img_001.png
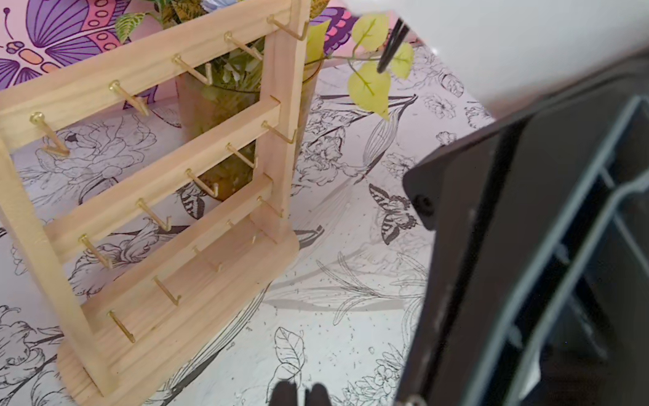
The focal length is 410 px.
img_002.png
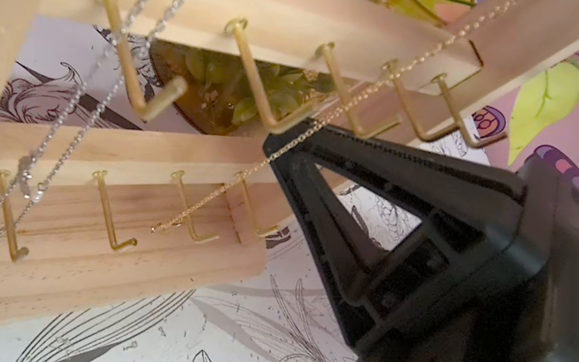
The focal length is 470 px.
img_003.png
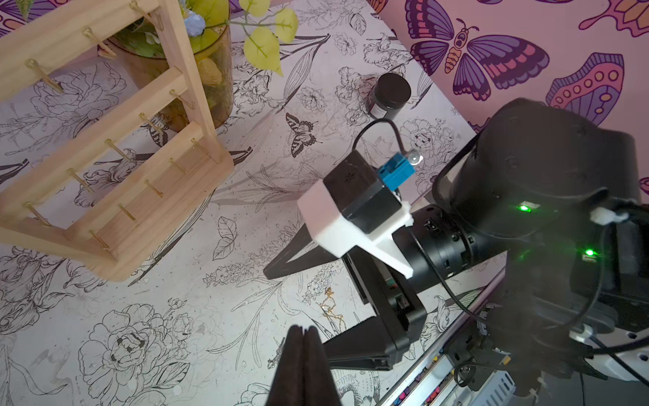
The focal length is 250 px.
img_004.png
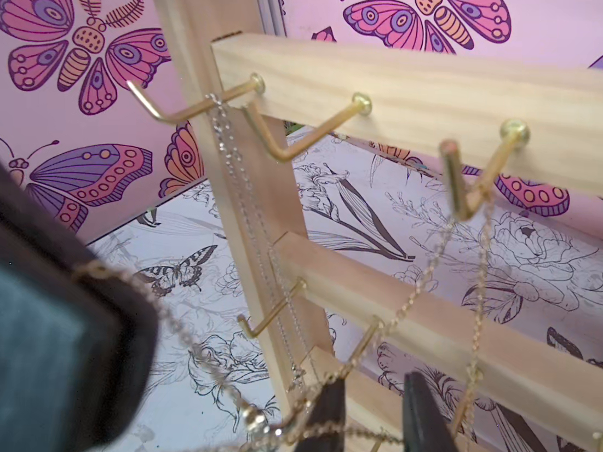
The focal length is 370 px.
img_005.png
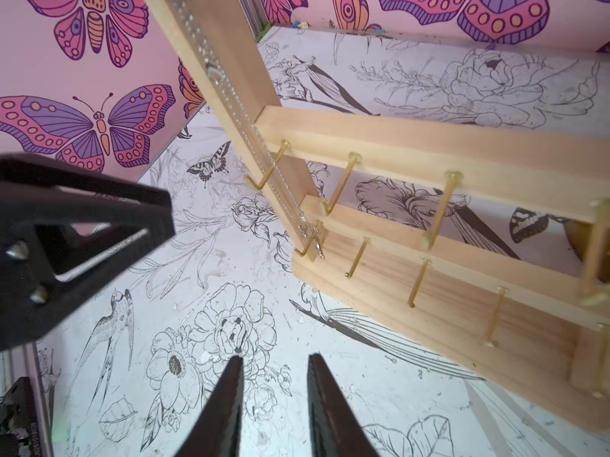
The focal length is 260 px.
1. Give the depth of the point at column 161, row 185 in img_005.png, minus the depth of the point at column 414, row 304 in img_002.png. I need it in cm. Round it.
28 cm
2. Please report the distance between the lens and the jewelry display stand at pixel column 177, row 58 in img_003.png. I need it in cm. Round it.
about 24 cm
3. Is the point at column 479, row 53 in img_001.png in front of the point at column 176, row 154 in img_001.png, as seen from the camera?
yes
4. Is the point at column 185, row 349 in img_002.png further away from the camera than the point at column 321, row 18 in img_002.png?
yes
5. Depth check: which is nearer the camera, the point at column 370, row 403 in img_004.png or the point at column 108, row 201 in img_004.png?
the point at column 370, row 403 in img_004.png
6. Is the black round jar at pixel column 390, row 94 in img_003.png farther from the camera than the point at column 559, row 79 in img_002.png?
yes
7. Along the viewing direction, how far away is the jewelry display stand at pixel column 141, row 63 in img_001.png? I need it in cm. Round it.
about 22 cm
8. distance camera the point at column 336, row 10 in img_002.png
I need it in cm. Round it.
about 15 cm
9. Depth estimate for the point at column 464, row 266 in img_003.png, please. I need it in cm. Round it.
about 21 cm
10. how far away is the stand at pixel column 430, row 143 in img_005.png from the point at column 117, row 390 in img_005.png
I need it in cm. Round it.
about 41 cm
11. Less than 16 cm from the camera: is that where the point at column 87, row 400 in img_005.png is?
no
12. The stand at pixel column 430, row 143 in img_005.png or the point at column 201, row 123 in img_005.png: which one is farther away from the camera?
the point at column 201, row 123 in img_005.png
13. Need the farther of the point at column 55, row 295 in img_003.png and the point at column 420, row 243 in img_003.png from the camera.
the point at column 55, row 295 in img_003.png
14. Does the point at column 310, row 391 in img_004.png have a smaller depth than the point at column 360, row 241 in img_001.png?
yes
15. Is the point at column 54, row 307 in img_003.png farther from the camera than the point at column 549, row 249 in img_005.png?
yes
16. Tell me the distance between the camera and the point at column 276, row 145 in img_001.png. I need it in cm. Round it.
about 37 cm
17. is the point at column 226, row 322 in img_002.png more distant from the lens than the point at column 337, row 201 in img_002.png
yes
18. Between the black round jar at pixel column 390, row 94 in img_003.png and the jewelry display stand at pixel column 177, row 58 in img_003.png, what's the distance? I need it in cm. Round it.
about 38 cm
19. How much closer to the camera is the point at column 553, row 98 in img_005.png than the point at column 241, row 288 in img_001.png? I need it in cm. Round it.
13 cm
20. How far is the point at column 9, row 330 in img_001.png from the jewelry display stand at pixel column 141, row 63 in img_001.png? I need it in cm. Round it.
about 30 cm
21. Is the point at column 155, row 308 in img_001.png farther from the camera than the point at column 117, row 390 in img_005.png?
yes
